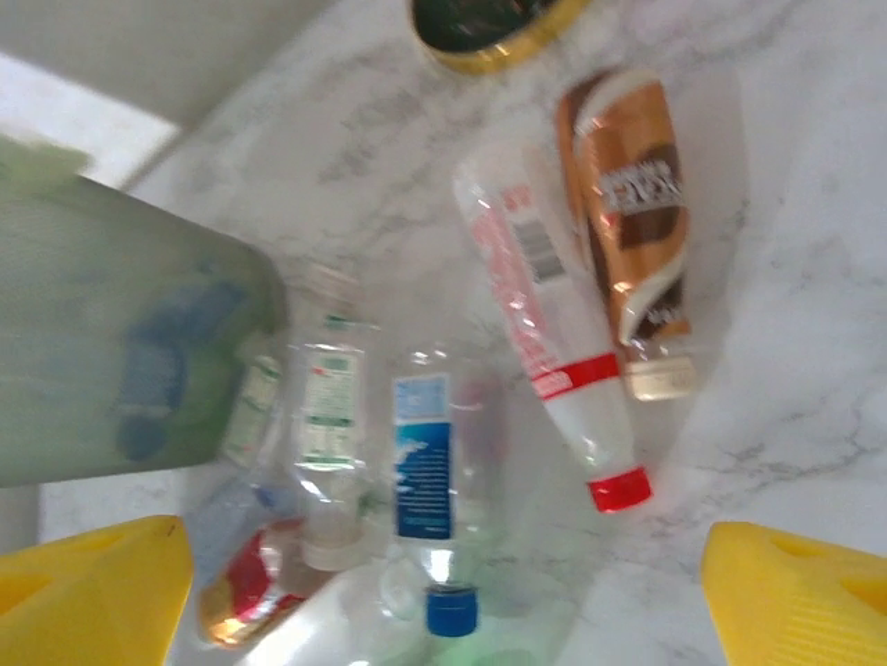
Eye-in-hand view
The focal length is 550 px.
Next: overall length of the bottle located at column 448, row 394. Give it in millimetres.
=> Around 164 millimetres
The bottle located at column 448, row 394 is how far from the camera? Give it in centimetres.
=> Around 30.3 centimetres
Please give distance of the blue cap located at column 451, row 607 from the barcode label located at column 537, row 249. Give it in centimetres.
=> Around 20.0 centimetres
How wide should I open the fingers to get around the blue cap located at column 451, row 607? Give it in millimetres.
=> Around 28 millimetres
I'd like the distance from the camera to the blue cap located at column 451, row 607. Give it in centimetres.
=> Around 29.9 centimetres
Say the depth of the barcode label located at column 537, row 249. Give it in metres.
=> Around 0.283 metres
